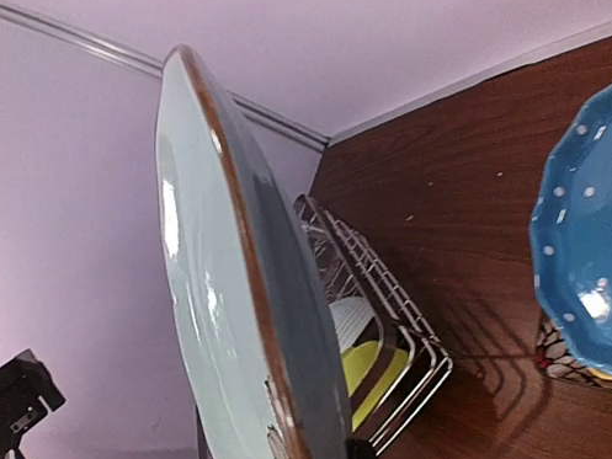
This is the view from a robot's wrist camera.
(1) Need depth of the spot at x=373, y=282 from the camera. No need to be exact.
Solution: 41 cm
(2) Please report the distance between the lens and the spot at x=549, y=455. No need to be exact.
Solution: 23 cm
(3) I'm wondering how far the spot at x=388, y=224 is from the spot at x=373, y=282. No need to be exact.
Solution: 14 cm
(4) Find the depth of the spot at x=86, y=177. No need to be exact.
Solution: 72 cm
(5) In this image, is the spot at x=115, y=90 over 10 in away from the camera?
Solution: yes
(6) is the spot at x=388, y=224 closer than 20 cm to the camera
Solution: no
